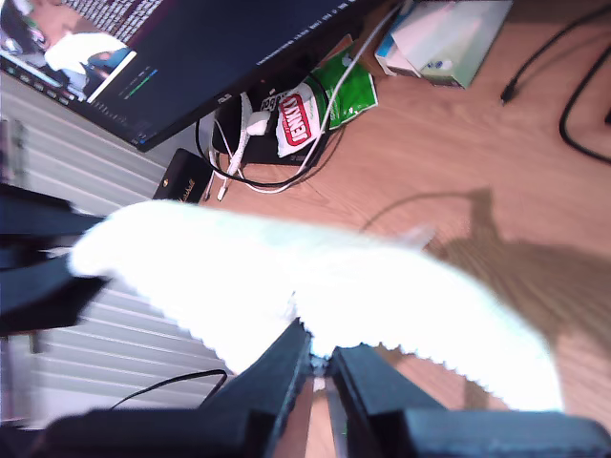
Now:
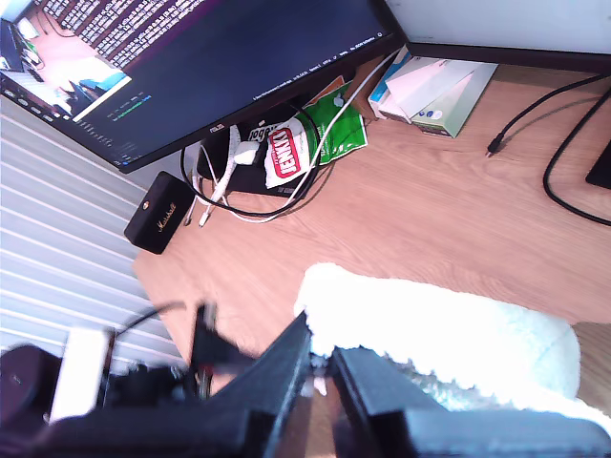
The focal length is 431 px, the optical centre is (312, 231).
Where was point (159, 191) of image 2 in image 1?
[177, 168]
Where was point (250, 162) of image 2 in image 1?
[262, 132]
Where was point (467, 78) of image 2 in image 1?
[477, 22]
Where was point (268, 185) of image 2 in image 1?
[280, 154]
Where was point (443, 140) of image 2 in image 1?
[455, 92]
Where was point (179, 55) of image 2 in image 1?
[179, 24]
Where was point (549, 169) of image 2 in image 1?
[566, 113]
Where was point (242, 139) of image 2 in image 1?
[253, 110]
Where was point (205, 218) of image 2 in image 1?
[223, 192]
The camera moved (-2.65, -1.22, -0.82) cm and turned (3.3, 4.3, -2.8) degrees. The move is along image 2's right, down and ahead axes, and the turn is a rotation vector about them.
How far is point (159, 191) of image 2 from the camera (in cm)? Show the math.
Match in image 1: (177, 168)
Lens distortion: small
Without the rotation = (177, 168) rotated by (-3.3, -4.3, 2.8) degrees = (144, 184)
Disparity in x = 144 - 159 = -15 px
Pixels from centre = 144 - 312 = -168 px
Depth = (focal length × move right - pixels from centre × move ahead) / disparity = (431 × (-2.65) - (-168) × (-0.82)) / (-15) = (-1142.15 - 137.76) / (-15) = -1279.91 / (-15) = 85.3 cm
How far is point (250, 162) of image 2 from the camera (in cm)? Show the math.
Match in image 1: (262, 132)
Lens distortion: small
Without the rotation = (262, 132) rotated by (-3.3, -4.3, 2.8) degrees = (234, 154)
Disparity in x = 234 - 250 = -16 px
Pixels from centre = 234 - 312 = -78 px
Depth = (focal length × move right - pixels from centre × move ahead) / disparity = (431 × (-2.65) - (-78) × (-0.82)) / (-16) = (-1142.15 - 63.96) / (-16) = -1206.11 / (-16) = 75.4 cm
